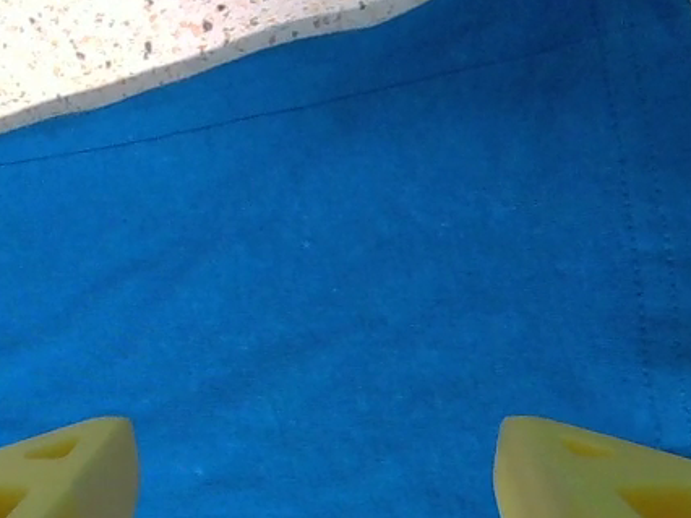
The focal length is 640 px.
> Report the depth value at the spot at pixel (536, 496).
Around 8.3 centimeters
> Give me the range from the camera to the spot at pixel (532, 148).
Around 14.9 centimeters
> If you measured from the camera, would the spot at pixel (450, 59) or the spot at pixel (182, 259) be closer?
The spot at pixel (450, 59)
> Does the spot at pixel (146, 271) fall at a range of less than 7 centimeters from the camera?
No
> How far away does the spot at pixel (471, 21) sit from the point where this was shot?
Around 15.0 centimeters
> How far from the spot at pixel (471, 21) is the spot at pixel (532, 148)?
Around 3.4 centimeters
